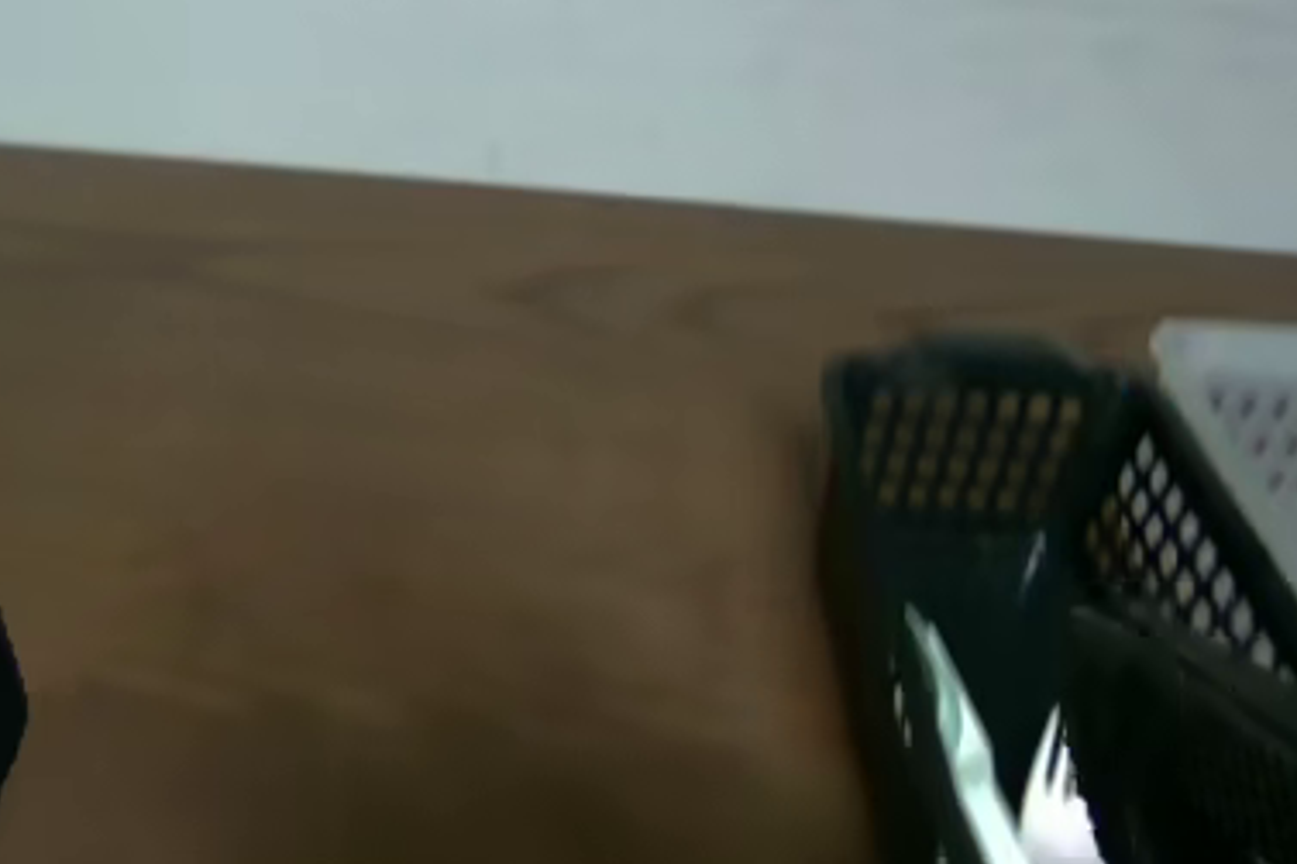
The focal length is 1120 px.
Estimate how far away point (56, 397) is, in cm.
50.2
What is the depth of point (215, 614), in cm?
41.2
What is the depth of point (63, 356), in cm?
52.4
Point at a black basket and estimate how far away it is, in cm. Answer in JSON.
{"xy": [1023, 500], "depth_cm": 44.4}
